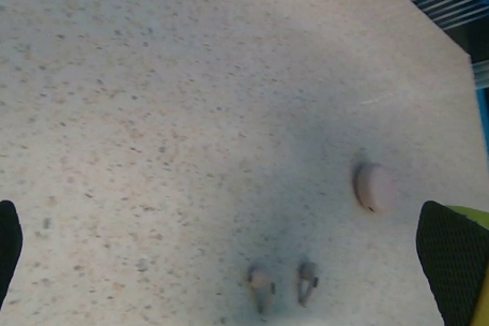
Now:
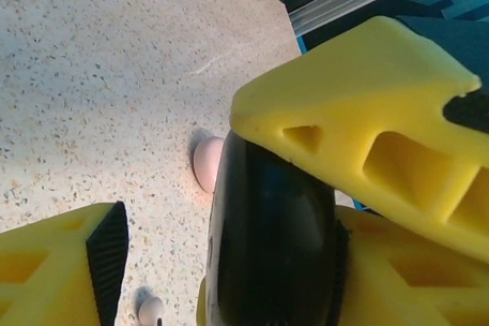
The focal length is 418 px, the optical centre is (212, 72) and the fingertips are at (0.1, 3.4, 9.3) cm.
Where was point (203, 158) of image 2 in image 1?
[366, 179]
